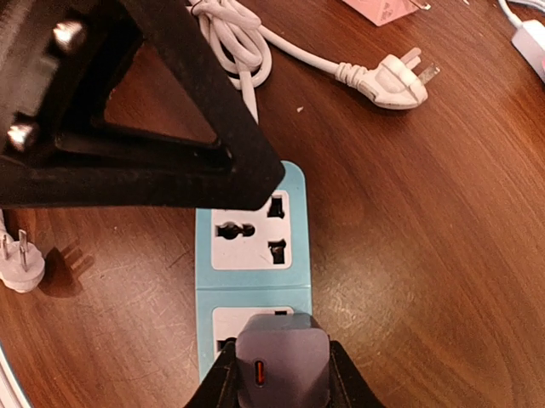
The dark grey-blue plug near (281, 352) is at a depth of 7.6 cm.
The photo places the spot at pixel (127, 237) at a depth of 15.4 cm.
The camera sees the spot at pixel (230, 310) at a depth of 11.1 cm.
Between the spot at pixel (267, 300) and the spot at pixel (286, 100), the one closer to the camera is the spot at pixel (267, 300).
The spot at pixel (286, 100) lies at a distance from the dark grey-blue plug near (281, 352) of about 14.4 cm.
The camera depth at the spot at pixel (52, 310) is 14.3 cm.
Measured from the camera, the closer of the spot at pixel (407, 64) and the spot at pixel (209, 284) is the spot at pixel (209, 284).
